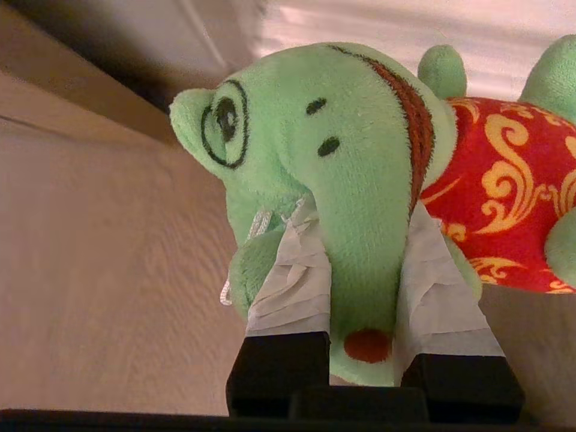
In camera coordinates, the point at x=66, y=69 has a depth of 33.0 centimeters.
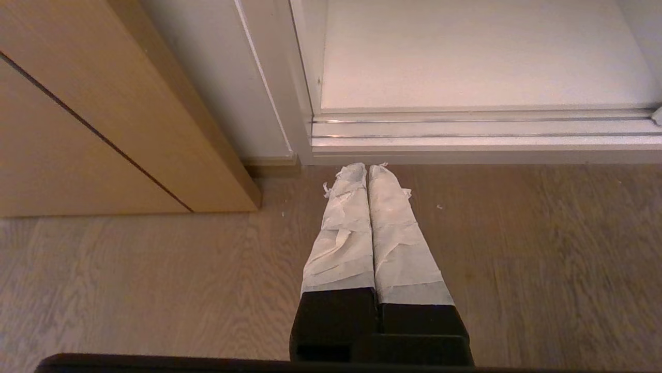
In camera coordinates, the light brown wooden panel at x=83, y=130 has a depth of 47.4 centimeters.
